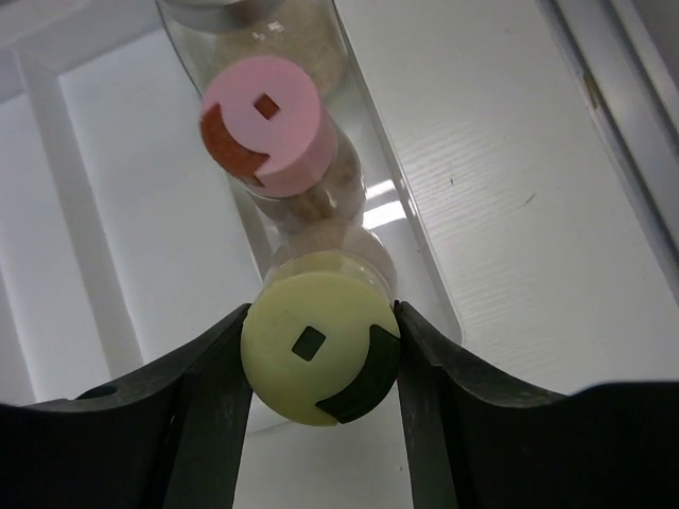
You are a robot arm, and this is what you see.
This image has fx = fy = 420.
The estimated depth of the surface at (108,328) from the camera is 0.264 metres.
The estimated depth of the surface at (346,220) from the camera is 0.221 metres.
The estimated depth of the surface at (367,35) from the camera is 0.265 metres.
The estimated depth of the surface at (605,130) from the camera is 0.245 metres.
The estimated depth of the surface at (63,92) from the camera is 0.284 metres.
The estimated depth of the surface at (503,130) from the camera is 0.250 metres.
